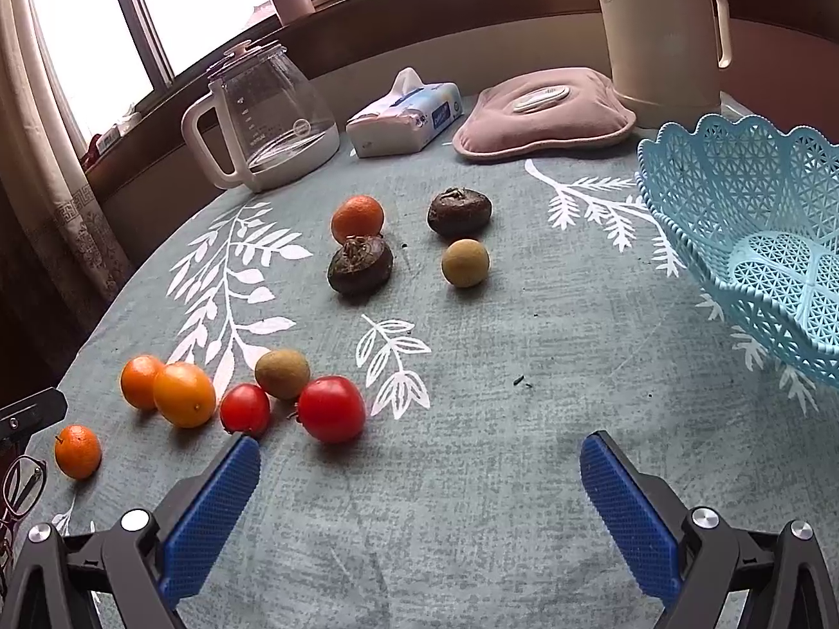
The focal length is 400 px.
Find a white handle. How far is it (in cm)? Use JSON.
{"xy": [190, 122], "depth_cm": 38.6}
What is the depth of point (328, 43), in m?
0.53
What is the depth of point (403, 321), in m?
0.21
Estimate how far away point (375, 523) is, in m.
0.13
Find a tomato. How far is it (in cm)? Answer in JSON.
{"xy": [329, 407], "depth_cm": 15.7}
